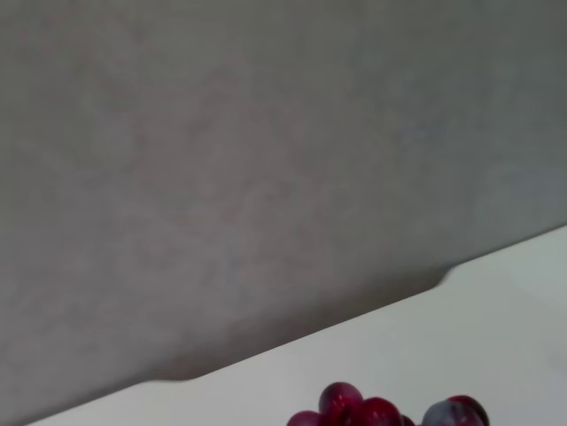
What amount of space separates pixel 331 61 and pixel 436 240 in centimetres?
25.6

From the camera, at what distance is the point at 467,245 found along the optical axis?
2.126ft

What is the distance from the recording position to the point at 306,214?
559 mm

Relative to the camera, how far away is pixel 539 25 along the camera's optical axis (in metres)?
0.549

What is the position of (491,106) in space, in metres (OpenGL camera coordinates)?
(0.225, 0.114, -0.573)

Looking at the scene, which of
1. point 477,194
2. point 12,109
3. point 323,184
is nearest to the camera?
point 12,109

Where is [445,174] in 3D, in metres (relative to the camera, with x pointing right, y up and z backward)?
(0.183, 0.045, -0.593)

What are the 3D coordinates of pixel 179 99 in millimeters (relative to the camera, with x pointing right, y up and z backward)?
(-84, 99, -465)

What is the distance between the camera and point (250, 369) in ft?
1.796

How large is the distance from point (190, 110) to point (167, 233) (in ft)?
0.401

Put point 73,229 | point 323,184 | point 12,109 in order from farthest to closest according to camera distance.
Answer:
point 323,184, point 73,229, point 12,109

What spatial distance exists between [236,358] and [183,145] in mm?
263

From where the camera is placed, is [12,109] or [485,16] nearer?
[12,109]

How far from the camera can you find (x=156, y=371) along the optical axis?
0.584 metres

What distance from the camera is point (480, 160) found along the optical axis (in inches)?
23.60

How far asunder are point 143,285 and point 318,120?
0.770 feet

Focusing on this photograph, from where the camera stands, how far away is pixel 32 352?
52.4cm

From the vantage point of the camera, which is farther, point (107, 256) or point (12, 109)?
point (107, 256)

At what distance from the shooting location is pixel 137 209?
0.497 metres

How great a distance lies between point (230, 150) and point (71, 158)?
5.42 inches

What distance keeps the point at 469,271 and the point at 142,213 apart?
394 mm

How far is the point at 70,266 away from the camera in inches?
19.67

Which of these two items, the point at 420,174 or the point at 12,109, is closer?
the point at 12,109
